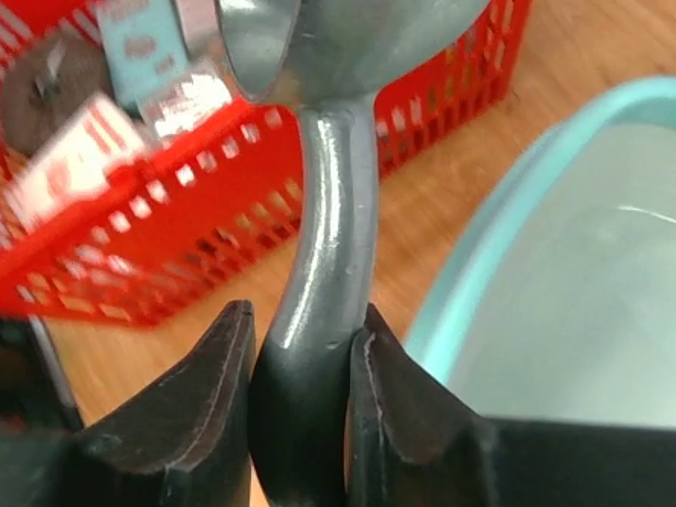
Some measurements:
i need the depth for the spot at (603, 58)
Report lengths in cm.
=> 56.3
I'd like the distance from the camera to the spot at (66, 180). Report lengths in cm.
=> 47.5
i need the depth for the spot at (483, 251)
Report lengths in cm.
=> 35.9
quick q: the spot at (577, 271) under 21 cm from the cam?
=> nope
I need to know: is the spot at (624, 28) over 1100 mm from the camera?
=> nope
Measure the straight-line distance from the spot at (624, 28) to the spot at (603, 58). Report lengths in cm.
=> 3.4
